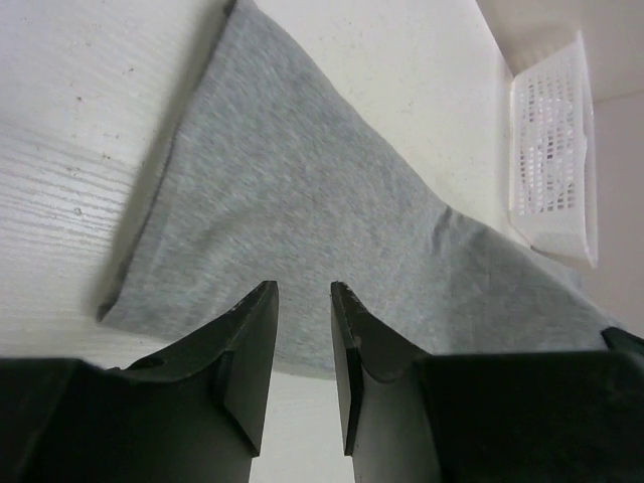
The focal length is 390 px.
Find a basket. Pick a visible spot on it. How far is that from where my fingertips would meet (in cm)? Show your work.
Where the fingertips would meet: at (302, 290), depth ≈ 14.9 cm
Basket: at (553, 151), depth ≈ 59.5 cm
Forward = object depth − fingertip depth = 59.5 − 14.9 = 44.6 cm
Right of the fingertips ≈ 37.1 cm
Down from the fingertips ≈ -16.3 cm
Distance = √(forward² + right² + down²) = √(44.6² + 37.1² + (-16.3)²) = 60.3 cm
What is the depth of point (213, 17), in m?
0.207
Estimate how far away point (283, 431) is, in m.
0.234
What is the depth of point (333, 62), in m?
0.286
